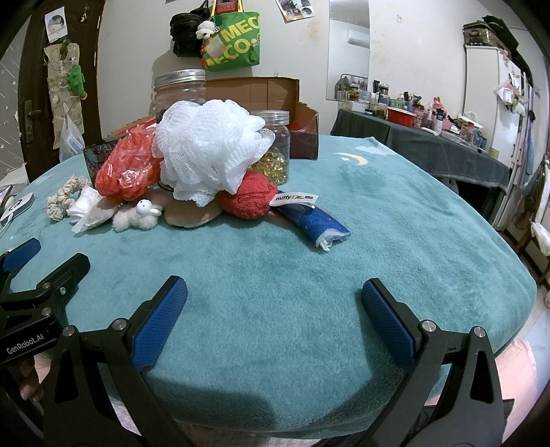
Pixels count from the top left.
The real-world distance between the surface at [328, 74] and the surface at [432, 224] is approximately one hundred thirty-four centimetres.
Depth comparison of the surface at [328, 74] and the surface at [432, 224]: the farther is the surface at [328, 74].
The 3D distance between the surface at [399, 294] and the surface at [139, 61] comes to one hundred seventy-seven centimetres.
